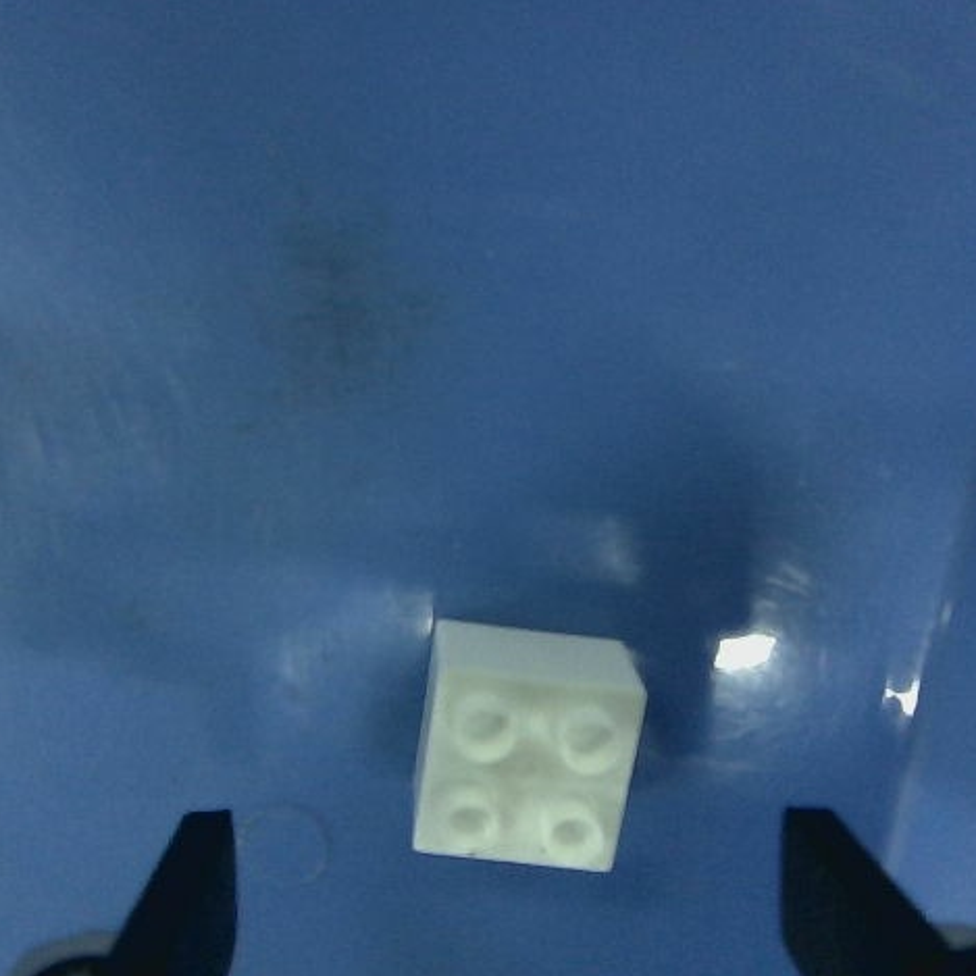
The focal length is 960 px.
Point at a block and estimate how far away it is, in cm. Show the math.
Pixel: (531, 712)
Opposite edges: (516, 859), (542, 634)
Size in pixels = √((542 - 516)² + (859 - 634)²) = 226 px
Physical size ≈ 4.0 cm
Depth = focal length · physical size / size in pixels = 960 · 4.0 / 226 = 17.0 cm
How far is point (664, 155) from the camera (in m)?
0.167
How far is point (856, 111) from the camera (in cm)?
16.7
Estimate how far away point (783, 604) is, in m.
0.187
